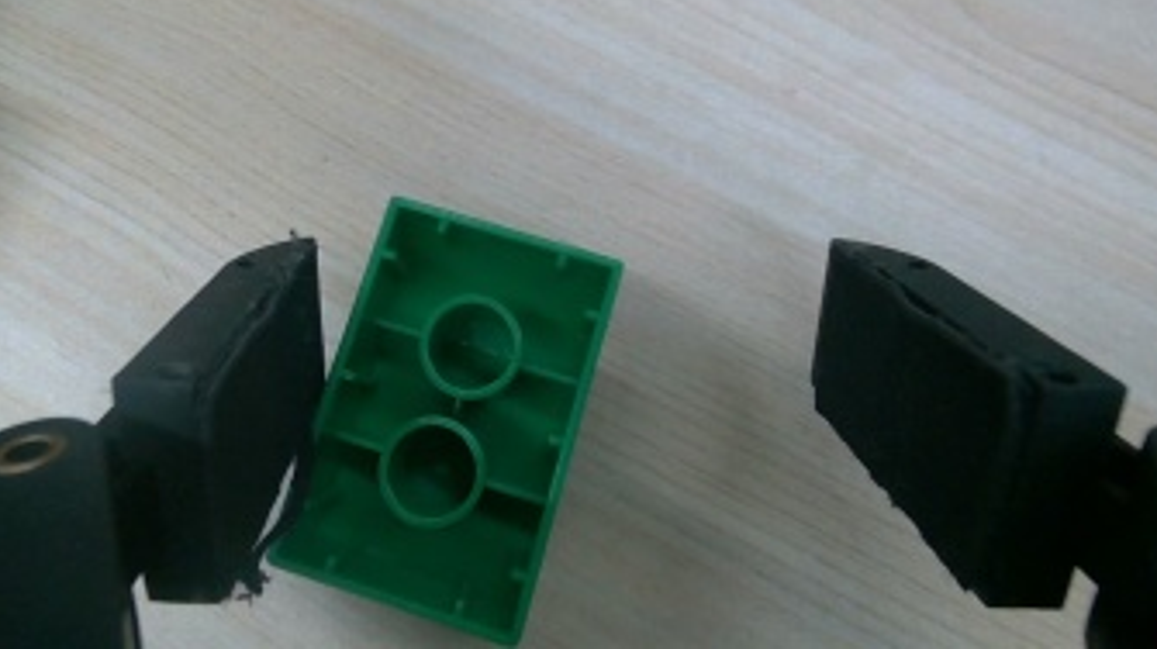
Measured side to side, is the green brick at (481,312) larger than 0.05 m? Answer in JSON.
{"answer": false}

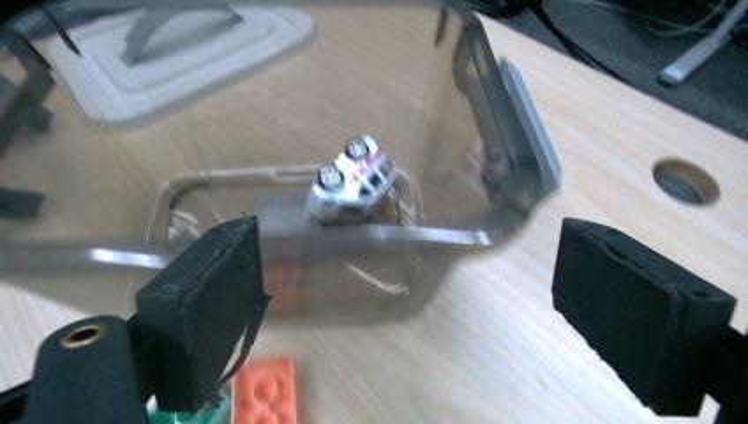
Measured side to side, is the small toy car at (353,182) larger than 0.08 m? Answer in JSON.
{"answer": false}

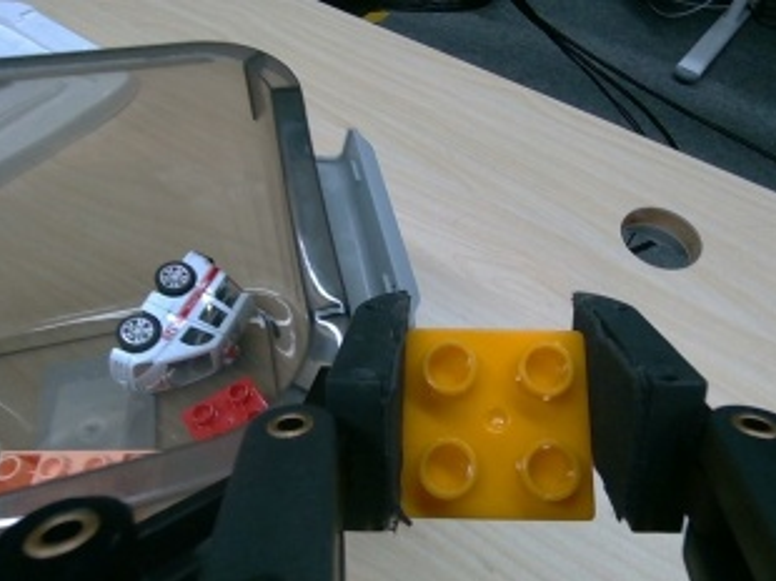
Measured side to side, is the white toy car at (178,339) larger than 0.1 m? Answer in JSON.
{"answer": false}

